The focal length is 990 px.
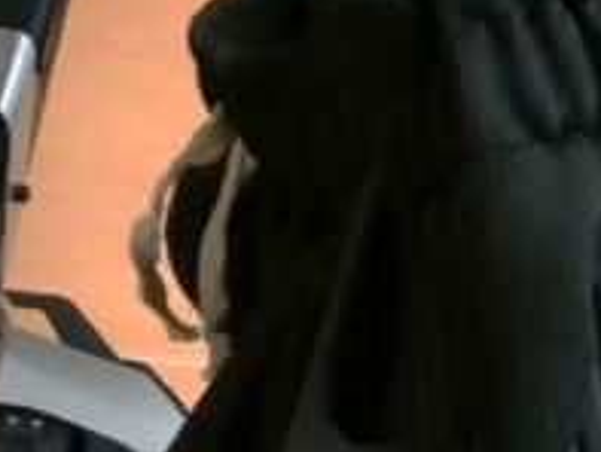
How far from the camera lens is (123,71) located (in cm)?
155.0

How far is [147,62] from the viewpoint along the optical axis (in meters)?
1.562

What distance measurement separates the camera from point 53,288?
54.25 inches

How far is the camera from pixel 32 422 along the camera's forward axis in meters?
1.080

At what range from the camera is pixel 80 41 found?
1.568 metres

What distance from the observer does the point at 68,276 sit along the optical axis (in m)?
1.390

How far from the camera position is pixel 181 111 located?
1.518 metres
